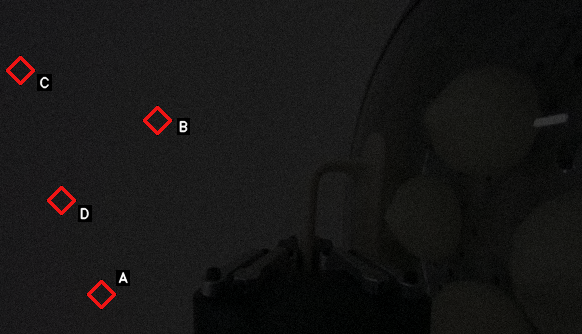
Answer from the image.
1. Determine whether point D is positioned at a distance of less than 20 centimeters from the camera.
No.
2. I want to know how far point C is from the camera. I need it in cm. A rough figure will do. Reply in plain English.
I'd say 48 centimeters.
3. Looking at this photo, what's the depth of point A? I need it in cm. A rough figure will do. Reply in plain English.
Maybe 47 centimeters.
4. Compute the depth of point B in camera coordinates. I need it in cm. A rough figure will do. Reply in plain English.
Roughly 49 centimeters.
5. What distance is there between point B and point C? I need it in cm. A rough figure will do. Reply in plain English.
Roughly 23 centimeters.
